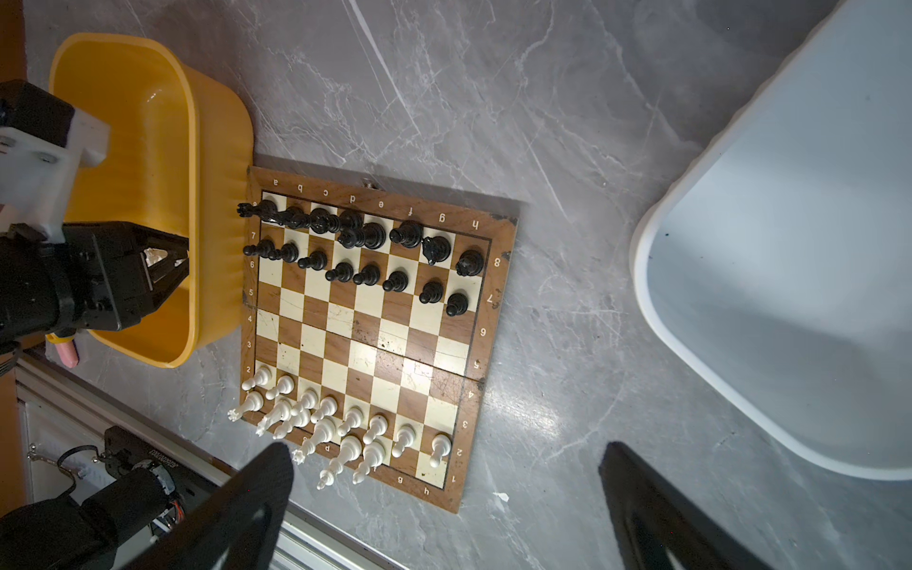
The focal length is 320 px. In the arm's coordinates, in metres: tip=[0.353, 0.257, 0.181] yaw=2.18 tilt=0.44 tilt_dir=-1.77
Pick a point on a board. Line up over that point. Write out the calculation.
Board: pixel (375, 349)
Where the gripper would land: (507, 312)
Gap right in the picture ≈ -0.108 m
Gap up in the picture ≈ -0.034 m
Picture right, in the arm's axes = (cos(yaw), sin(yaw)) = (cos(2.18), sin(2.18)) = (-0.572, 0.820)
Picture up, in the arm's axes = (-sin(yaw), cos(yaw)) = (-0.820, -0.572)
Move = gap right × picture right + gap up × picture up = -0.108 × (-0.572, 0.820) + (-0.034) × (-0.820, -0.572) = (0.090, -0.069) m
New position = tip + move = (0.353, 0.257) + (0.090, -0.069) = (0.443, 0.188) m
Distance to move = √(0.090² + (-0.069)²) = 0.113 m
Lined up already (within 0.02 m)? 0.113 ≥ 0.02, so no
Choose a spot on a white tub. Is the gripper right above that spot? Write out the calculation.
White tub: pixel (771, 250)
Where the gripper would land: (507, 312)
Gap right in the picture ≈ 0.157 m
Gap up in the picture ≈ 0.050 m
Picture right, in the arm's axes = (cos(yaw), sin(yaw)) = (cos(2.18), sin(2.18)) = (-0.572, 0.820)
Picture up, in the arm's axes = (-sin(yaw), cos(yaw)) = (-0.820, -0.572)
Move = gap right × picture right + gap up × picture up = 0.157 × (-0.572, 0.820) + 0.050 × (-0.820, -0.572) = (-0.131, 0.100) m
New position = tip + move = (0.353, 0.257) + (-0.131, 0.100) = (0.222, 0.357) m
Distance to move = √((-0.131)² + 0.100²) = 0.165 m
Lined up (within 0.02 m)? 0.165 ≥ 0.02, so no
